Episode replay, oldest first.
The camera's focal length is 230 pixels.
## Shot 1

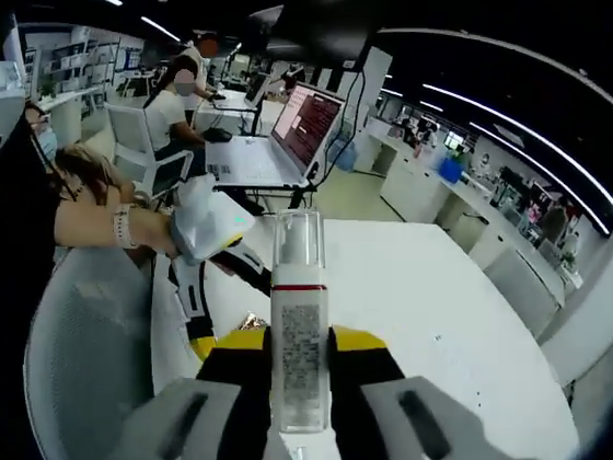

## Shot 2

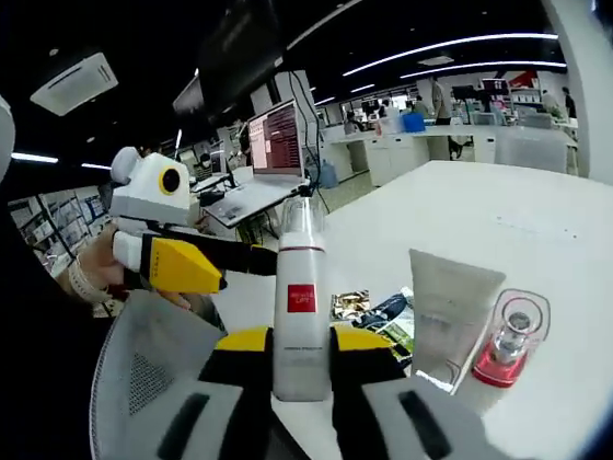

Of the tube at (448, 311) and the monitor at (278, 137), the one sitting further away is the monitor.
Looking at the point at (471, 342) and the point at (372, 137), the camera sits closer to the point at (471, 342).
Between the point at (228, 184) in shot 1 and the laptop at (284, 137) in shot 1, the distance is 11.6 in.
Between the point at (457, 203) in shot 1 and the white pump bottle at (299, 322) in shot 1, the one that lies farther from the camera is the point at (457, 203) in shot 1.
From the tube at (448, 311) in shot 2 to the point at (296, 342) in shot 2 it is 3.5 in.
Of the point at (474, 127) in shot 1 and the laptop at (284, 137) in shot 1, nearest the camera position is the laptop at (284, 137) in shot 1.
